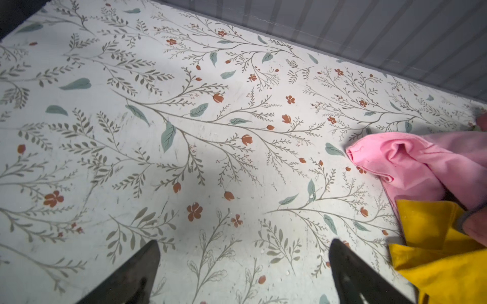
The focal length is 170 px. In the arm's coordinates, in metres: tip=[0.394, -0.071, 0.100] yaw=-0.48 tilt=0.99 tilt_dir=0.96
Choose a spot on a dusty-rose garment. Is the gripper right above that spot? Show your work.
Dusty-rose garment: pixel (415, 163)
Going straight down, the gripper lands at: (225, 252)
Error right in the picture: about 0.256 m
Error up in the picture: about 0.099 m
Picture right, in the arm's axes = (cos(yaw), sin(yaw)) = (cos(-0.48), sin(-0.48)) = (0.887, -0.462)
Picture up, in the arm's axes = (-sin(yaw), cos(yaw)) = (0.462, 0.887)
Move = error right * picture right + error up * picture up = 0.256 * (0.887, -0.462) + 0.099 * (0.462, 0.887) = (0.273, -0.030) m
Target = tip + move = (0.394, -0.071) + (0.273, -0.030) = (0.667, -0.101) m
Distance to move = sqrt(0.273^2 + (-0.030)^2) = 0.275 m
Lined up (within 0.02 m)? 0.275 >= 0.02, so no
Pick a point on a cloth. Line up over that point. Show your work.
Cloth: pixel (440, 260)
Going straight down, the gripper lands at: (225, 252)
Error right in the picture: about 0.218 m
Error up in the picture: about -0.009 m
Picture right, in the arm's axes = (cos(yaw), sin(yaw)) = (cos(-0.48), sin(-0.48)) = (0.887, -0.462)
Picture up, in the arm's axes = (-sin(yaw), cos(yaw)) = (0.462, 0.887)
Move = error right * picture right + error up * picture up = 0.218 * (0.887, -0.462) + (-0.009) * (0.462, 0.887) = (0.189, -0.109) m
Target = tip + move = (0.394, -0.071) + (0.189, -0.109) = (0.583, -0.180) m
Distance to move = sqrt(0.189^2 + (-0.109)^2) = 0.218 m
Lined up to begin with (within 0.02 m)? 0.218 >= 0.02, so no
